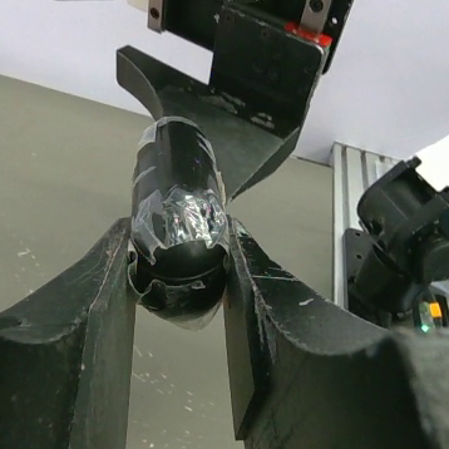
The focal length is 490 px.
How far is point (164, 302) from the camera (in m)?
0.11
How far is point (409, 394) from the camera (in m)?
0.03
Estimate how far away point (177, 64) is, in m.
0.75
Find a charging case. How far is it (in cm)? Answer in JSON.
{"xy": [173, 174], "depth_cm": 12.2}
